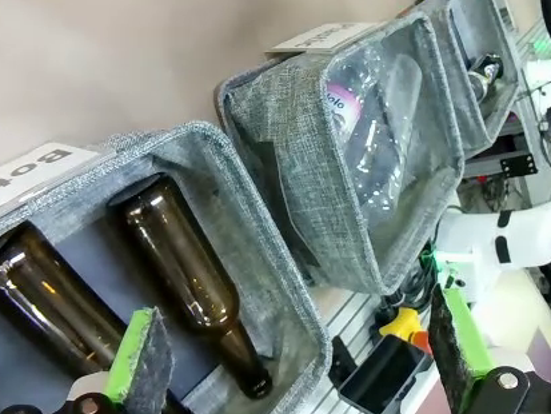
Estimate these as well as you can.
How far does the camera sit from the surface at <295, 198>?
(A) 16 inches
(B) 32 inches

A

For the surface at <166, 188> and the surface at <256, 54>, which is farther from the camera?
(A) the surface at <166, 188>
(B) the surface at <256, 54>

B

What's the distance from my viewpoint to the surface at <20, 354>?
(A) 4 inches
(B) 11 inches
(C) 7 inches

B

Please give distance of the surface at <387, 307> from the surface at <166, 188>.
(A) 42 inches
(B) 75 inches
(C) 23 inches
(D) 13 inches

C

